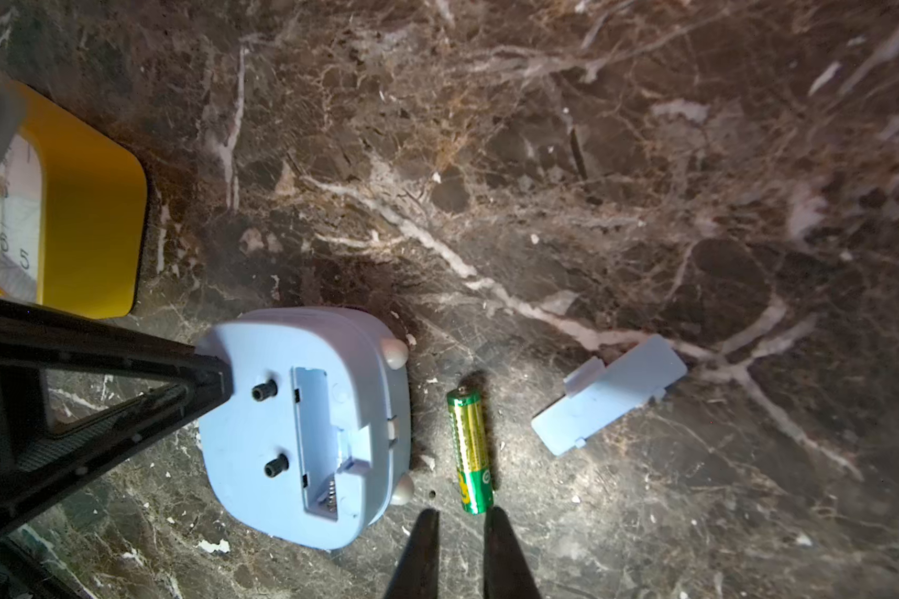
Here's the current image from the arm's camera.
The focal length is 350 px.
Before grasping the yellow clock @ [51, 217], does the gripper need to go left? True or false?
True
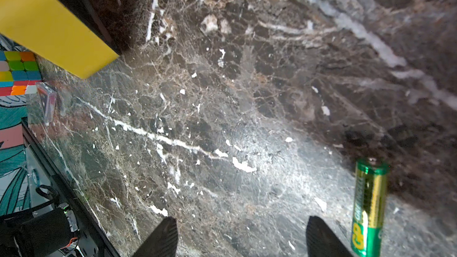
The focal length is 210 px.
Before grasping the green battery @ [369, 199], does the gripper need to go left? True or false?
False
